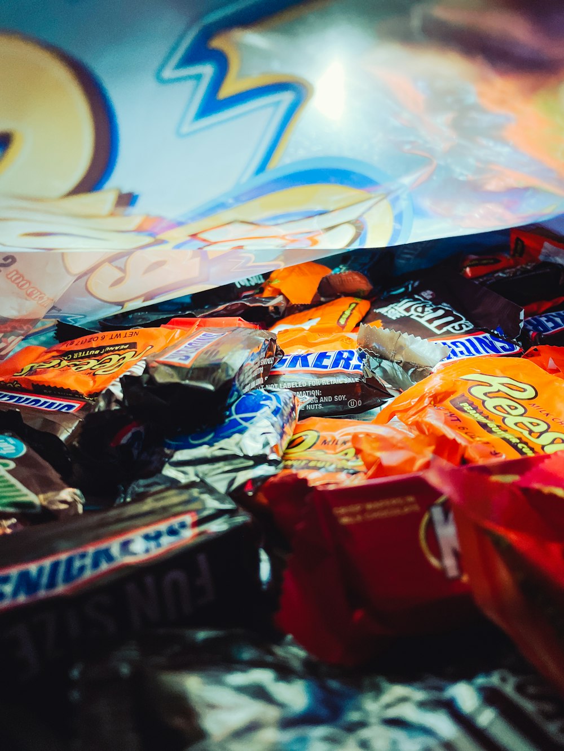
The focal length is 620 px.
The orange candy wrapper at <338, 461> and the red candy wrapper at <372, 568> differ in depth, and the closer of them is the red candy wrapper.
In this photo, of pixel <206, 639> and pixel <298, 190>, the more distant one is pixel <298, 190>.
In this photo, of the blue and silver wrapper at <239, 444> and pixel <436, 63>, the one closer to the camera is pixel <436, 63>.
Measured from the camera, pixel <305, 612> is 146 mm away.
